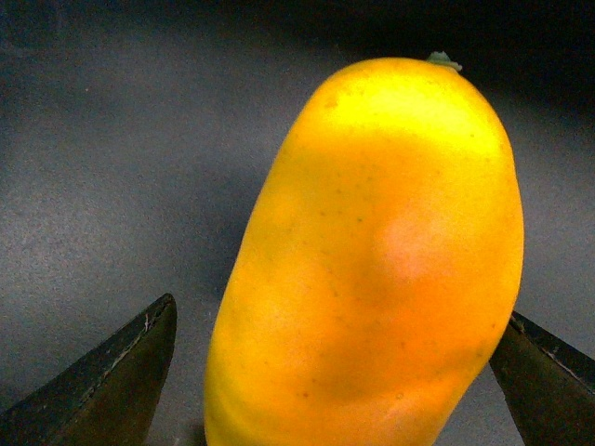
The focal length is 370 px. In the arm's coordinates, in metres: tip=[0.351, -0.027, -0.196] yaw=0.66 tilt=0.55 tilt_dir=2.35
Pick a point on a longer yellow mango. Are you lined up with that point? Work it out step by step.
Longer yellow mango: pixel (370, 296)
Where the gripper would land: (326, 310)
Gap right in the image ≈ 0.007 m
Gap up in the image ≈ 0.010 m
Image right, in the arm's axes = (cos(yaw), sin(yaw)) = (cos(0.66), sin(0.66)) = (0.790, 0.613)
Image up, in the arm's axes = (-sin(yaw), cos(yaw)) = (-0.613, 0.790)
Move = gap right × image right + gap up × image up = 0.007 × (0.790, 0.613) + 0.010 × (-0.613, 0.790) = (-0.001, 0.012) m
New position = tip + move = (0.351, -0.027) + (-0.001, 0.012) = (0.350, -0.015) m
Distance to move = √((-0.001)² + 0.012²) = 0.012 m
Lined up (within 0.02 m)? 0.012 < 0.02, so yes
